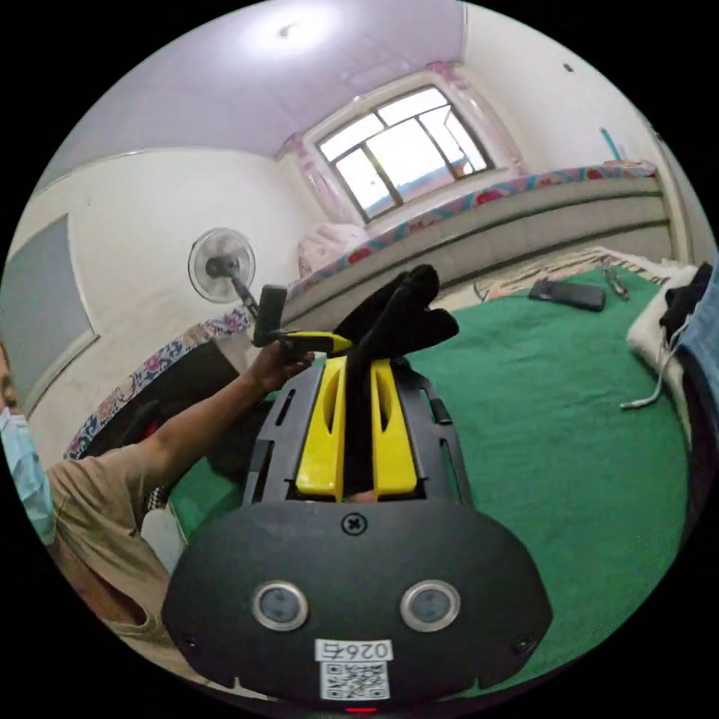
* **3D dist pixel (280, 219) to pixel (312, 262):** 0.9 meters
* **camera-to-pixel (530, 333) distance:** 0.3 meters
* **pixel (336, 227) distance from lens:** 2.4 meters
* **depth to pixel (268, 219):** 2.2 meters
